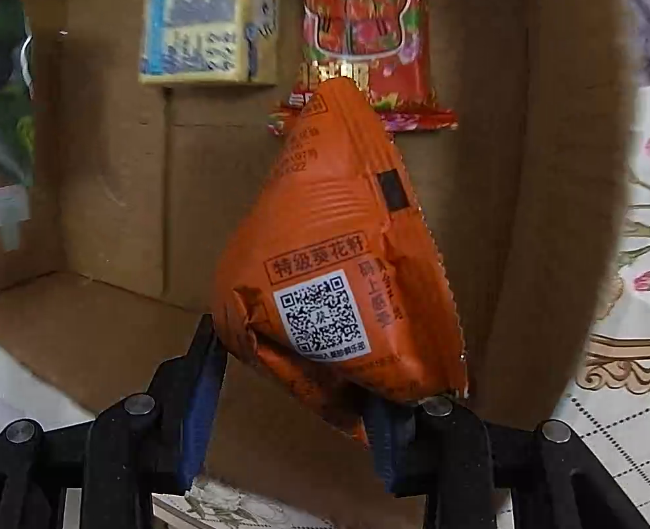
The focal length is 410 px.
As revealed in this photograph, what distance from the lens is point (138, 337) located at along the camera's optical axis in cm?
21.5

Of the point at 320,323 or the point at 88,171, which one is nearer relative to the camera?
the point at 320,323

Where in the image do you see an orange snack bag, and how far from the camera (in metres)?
[336, 263], 0.080 metres

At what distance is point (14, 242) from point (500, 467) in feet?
1.05

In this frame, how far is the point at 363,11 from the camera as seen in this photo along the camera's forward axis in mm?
141

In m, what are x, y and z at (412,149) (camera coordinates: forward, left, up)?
(0.182, -0.041, 0.052)

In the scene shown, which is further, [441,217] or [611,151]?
[441,217]

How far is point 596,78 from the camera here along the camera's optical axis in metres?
0.08

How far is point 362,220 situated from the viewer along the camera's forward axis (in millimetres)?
84

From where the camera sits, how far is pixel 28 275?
0.26 m

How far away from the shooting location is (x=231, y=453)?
14.5 cm

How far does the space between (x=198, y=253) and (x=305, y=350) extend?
17.8cm

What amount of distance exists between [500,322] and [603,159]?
0.11 meters

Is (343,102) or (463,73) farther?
(463,73)

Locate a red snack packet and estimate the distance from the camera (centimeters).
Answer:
(366, 5), 14.0 centimeters

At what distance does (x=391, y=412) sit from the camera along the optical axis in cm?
8.3

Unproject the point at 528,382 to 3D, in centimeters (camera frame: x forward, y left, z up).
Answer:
(11.4, -6.5, -3.8)

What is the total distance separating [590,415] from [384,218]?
218mm

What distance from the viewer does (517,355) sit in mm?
134
